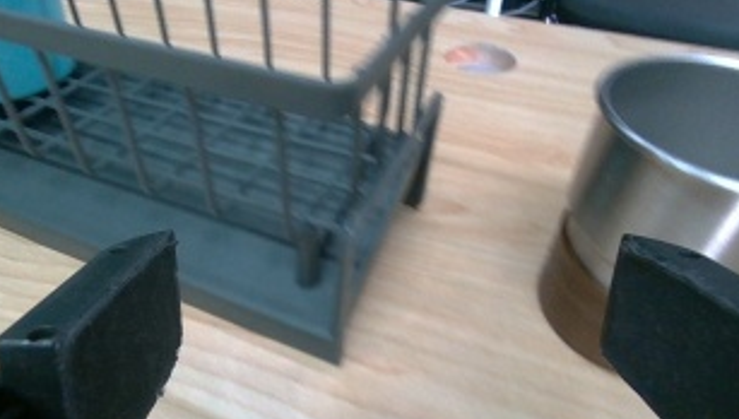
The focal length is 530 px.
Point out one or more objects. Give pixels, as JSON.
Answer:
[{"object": "wire basket", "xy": [191, 68]}, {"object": "steel cup", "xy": [718, 167]}]

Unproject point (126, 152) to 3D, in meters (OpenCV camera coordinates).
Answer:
(-0.105, -0.024, 0.222)

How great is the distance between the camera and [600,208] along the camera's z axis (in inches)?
6.21

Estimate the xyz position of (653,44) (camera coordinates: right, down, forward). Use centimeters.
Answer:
(20.9, -12.1, 40.5)

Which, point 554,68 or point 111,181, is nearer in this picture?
point 111,181

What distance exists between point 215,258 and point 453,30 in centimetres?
29.4

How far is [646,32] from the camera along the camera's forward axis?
913 millimetres

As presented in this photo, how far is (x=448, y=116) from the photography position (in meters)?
0.31

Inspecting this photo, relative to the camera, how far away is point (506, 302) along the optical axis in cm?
20.4

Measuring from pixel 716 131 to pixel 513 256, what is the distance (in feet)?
0.27

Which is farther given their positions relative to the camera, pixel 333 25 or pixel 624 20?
pixel 624 20

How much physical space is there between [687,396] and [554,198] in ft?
0.61

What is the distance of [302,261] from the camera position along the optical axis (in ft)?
0.57

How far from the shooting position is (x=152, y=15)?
412 mm

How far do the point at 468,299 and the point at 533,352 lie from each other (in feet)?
0.10

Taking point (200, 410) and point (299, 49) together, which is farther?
point (299, 49)

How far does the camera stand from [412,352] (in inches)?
7.26

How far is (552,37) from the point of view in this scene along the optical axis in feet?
1.34
